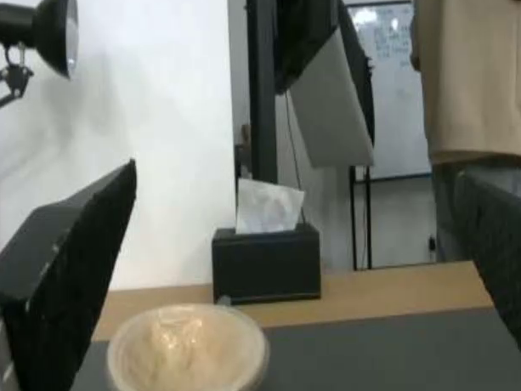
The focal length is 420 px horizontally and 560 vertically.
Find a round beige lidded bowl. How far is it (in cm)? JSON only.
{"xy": [187, 367], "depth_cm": 47.1}
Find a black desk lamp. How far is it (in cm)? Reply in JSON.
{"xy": [34, 27], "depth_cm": 70.4}
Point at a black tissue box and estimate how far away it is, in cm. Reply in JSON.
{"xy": [266, 263], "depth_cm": 75.1}
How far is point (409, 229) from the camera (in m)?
3.041
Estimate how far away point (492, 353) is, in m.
0.553
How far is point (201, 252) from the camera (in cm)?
92.3
